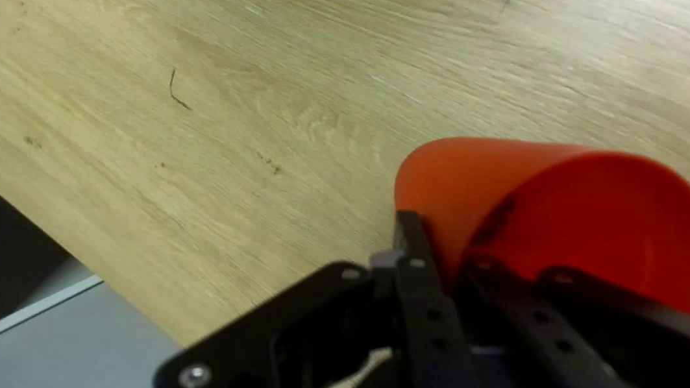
How far away does the spot at (254,23) sit from the point where this was shot? (Unit: inches) Leave out the unit. -> 15.3
Depth of the spot at (128,285) minus depth of the spot at (679,92)? (Unit: inches) Leave out the unit. -> 10.4
What's the depth to the spot at (128,123)? (Unit: inches) Leave out the unit. -> 18.8
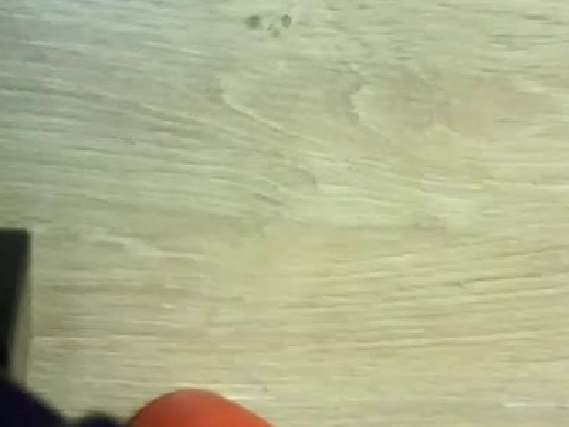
How far away does the spot at (498,139) sit from the point where this was shot? (Unit: inches) Leave out the unit. -> 16.3
Depth of the spot at (558,403) minus depth of the spot at (81,317)? (Unit: inches) Leave out the unit. -> 4.0
What's the depth to the spot at (514,336)? (Unit: inches) Leave out the unit. -> 17.3
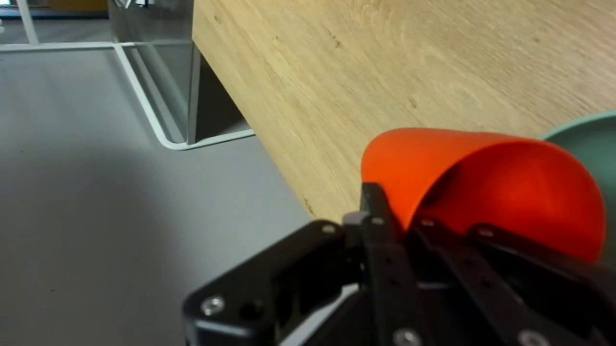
How far away does the spot at (291,205) sit from the point where this was shot? (Unit: inches) Leave out the unit. -> 40.2
What's the depth to the bowl near (589,140)? (Unit: inches) Leave out the unit. -> 9.0
